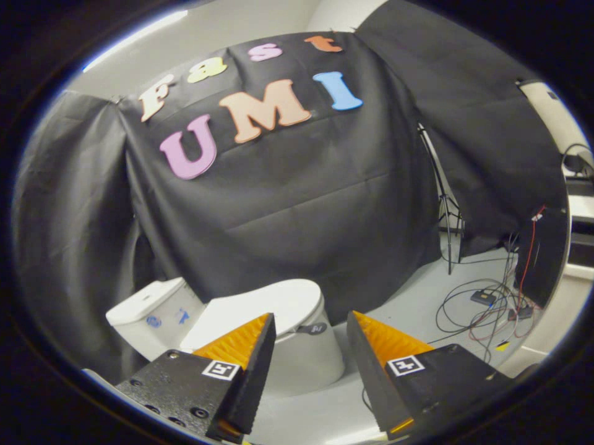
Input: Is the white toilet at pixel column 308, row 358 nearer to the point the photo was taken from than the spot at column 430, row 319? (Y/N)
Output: Y
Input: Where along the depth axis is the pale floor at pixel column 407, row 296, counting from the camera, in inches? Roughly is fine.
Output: ~31 inches
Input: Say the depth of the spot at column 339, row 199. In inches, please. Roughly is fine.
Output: ~31 inches
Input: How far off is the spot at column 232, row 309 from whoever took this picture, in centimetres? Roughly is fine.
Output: ~46 centimetres
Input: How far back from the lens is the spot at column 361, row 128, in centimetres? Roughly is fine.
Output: ~77 centimetres
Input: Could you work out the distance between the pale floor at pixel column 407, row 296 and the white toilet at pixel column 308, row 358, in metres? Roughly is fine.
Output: ~0.70 metres
